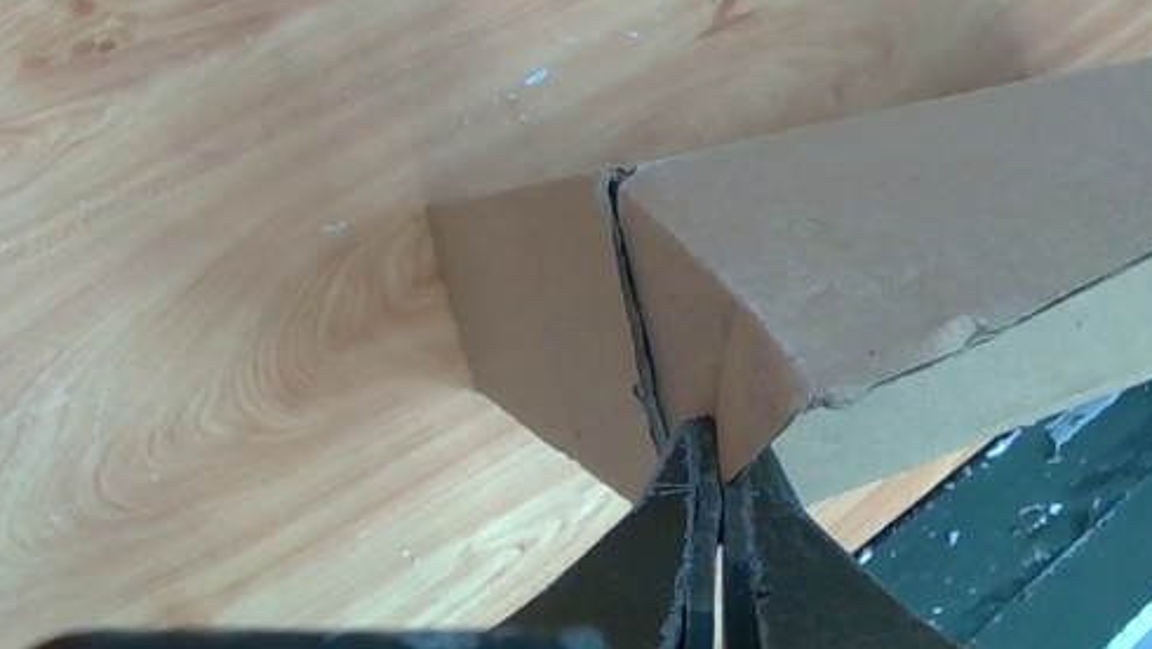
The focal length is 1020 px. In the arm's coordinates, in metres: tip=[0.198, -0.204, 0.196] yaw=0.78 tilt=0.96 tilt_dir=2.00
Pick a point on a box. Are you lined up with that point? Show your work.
Box: pixel (875, 283)
Going straight down, the gripper lands at: (603, 409)
Gap right in the image ≈ 0.008 m
Gap up in the image ≈ 0.023 m
Image right, in the arm's axes = (cos(yaw), sin(yaw)) = (cos(0.78), sin(0.78)) = (0.711, 0.703)
Image up, in the arm's axes = (-sin(yaw), cos(yaw)) = (-0.703, 0.711)
Move = gap right * image right + gap up * image up = 0.008 * (0.711, 0.703) + 0.023 * (-0.703, 0.711) = (-0.010, 0.022) m
Goal = tip + move = (0.198, -0.204) + (-0.010, 0.022) = (0.188, -0.182) m
Distance to move = sqrt((-0.010)^2 + 0.022^2) = 0.024 m
Lined up (within 0.02 m)? 0.024 >= 0.02, so no
